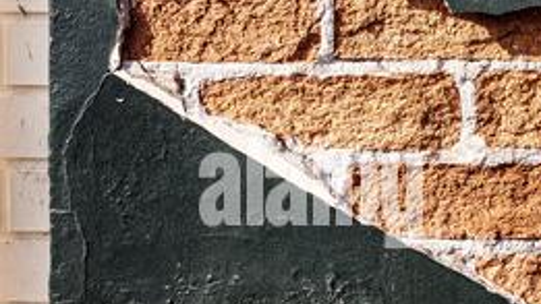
[request] Along its longest axis, how long is the orange brick @ x=345, y=110? I need it in centimeters. A rough figure will do. Number only.
[reply] 22
